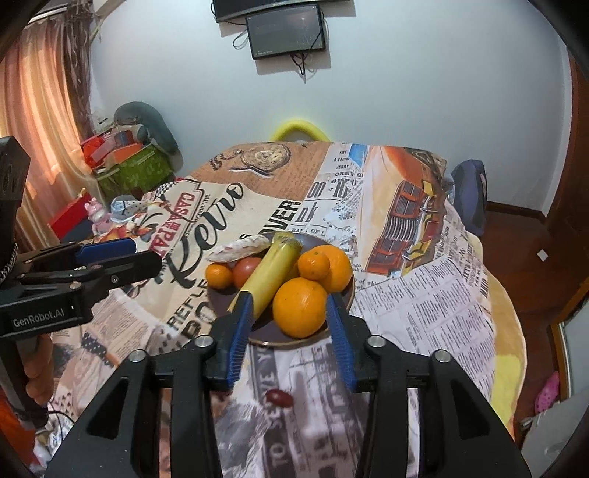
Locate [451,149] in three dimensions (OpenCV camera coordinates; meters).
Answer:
(0.989, -0.572, 1.027)

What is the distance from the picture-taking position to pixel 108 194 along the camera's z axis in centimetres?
124.4

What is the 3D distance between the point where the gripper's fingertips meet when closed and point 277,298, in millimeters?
110

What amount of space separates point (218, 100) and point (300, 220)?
1217 mm

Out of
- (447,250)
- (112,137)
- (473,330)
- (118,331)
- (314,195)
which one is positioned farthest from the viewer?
(112,137)

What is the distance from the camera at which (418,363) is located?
64 mm

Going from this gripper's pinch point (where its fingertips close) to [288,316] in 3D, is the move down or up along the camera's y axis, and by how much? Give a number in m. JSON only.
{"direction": "down", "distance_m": 0.036}

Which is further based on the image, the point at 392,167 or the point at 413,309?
the point at 392,167

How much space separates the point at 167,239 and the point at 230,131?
1.152 m

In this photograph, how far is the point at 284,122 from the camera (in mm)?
1204

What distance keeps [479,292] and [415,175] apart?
30.0 centimetres

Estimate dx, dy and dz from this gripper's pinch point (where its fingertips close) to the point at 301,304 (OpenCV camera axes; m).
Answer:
(0.012, 0.023, 0.088)

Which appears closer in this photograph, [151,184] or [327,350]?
[327,350]

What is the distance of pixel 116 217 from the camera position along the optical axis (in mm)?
626

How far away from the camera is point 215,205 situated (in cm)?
44.3

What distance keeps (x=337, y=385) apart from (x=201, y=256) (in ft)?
0.950

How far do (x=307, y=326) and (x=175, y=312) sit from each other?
192 millimetres

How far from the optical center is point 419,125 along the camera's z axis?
1.007 meters

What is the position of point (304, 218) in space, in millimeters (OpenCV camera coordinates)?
(30, -46, 421)

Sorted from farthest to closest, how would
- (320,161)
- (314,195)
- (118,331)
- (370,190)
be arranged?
(320,161)
(314,195)
(370,190)
(118,331)

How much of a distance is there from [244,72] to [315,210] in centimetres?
113.8

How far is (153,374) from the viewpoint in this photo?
0.058 meters

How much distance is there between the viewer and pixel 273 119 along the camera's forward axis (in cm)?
120.7

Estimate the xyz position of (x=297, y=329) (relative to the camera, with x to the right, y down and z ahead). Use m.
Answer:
(0.010, 0.086, 0.216)

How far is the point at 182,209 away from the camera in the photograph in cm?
47.4

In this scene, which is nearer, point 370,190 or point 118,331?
point 118,331

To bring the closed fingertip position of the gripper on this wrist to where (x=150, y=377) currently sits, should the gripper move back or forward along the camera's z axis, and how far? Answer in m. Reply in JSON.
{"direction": "back", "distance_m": 0.073}
